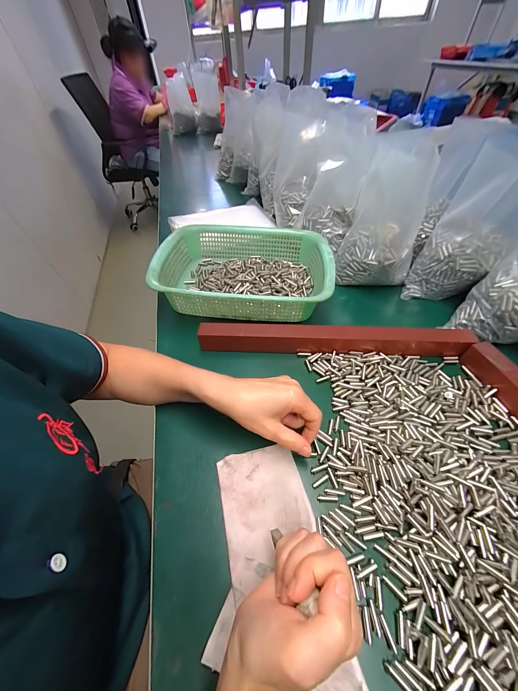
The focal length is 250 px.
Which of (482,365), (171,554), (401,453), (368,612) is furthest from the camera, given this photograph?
(482,365)

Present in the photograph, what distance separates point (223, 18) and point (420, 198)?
4.179ft

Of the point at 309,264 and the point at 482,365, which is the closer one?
the point at 482,365

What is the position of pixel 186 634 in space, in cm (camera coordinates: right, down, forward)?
(-5.9, 23.5, 20.4)

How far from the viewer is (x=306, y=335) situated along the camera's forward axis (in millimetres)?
366

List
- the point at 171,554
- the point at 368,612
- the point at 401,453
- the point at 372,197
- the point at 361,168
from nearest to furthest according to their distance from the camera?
the point at 368,612, the point at 171,554, the point at 401,453, the point at 361,168, the point at 372,197

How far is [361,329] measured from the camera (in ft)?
1.213

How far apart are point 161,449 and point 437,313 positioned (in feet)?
1.662

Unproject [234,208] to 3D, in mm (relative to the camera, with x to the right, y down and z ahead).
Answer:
(-66, -366, 672)

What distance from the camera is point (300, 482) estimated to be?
0.902ft

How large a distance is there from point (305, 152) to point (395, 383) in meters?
0.534

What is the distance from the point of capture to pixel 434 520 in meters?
0.241

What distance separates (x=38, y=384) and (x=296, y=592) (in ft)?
0.858

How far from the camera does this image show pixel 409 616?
207 millimetres

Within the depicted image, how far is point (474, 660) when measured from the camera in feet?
0.614

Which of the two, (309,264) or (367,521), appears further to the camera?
(309,264)

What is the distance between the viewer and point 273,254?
533mm

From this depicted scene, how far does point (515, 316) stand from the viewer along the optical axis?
0.341 metres

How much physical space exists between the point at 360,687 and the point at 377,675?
1.298ft

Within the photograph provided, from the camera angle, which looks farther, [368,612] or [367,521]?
[367,521]

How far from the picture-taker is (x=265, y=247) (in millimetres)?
527

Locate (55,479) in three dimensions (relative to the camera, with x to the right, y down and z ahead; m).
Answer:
(-0.148, 0.097, 0.182)

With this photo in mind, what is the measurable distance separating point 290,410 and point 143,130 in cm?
222.0
